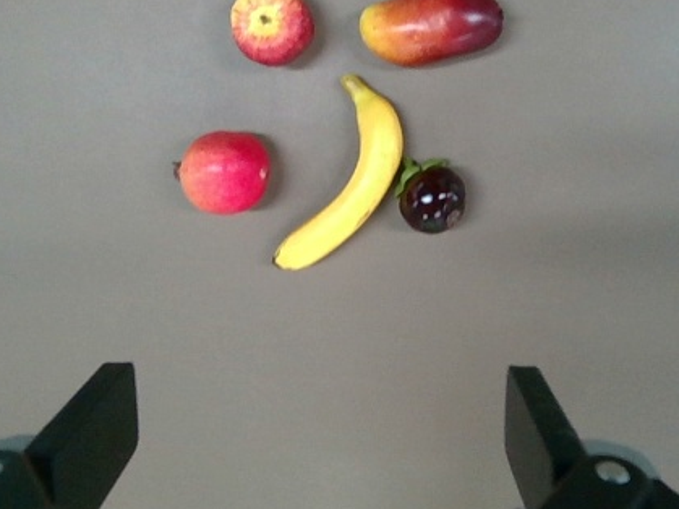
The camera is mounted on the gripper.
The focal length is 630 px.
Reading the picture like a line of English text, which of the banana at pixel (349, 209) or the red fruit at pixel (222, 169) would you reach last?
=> the banana
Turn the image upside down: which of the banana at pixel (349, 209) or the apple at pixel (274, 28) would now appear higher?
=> the banana
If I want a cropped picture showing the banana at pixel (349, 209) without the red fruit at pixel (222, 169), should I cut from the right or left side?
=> left
